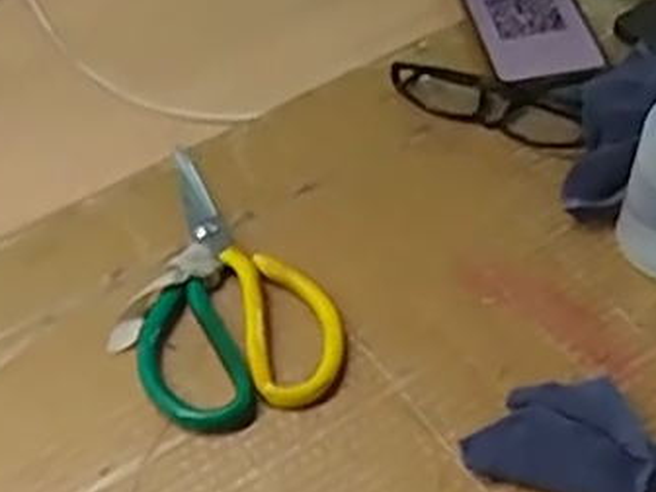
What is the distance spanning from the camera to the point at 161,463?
1.761ft

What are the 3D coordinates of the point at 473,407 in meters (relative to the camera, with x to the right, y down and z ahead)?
(0.072, 0.080, 0.541)

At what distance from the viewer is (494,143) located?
2.213 feet

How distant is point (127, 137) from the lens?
27.41 inches

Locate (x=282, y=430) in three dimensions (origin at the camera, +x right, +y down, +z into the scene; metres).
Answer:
(-0.022, 0.091, 0.544)

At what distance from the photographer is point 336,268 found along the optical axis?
0.62m

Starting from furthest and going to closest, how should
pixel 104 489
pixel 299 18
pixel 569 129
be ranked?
pixel 299 18 > pixel 569 129 > pixel 104 489

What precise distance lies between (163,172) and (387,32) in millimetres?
317

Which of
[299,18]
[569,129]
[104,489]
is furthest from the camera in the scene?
[299,18]

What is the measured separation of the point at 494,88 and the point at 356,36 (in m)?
0.25

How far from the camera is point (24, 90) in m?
0.74

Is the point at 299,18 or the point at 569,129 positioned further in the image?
the point at 299,18

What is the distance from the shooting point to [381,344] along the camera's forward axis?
57.8 centimetres

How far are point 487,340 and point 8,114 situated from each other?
34.8cm

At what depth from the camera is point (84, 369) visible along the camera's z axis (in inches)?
22.77

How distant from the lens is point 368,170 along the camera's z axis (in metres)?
0.68

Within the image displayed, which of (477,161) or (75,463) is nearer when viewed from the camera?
(75,463)

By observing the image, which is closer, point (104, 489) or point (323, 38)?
point (104, 489)

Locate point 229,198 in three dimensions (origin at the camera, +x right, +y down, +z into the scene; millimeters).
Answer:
(-57, -28, 664)

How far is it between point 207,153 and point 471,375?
9.13 inches

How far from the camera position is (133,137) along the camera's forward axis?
2.282ft

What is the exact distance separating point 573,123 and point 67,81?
0.33m

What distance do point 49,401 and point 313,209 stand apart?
0.19 m
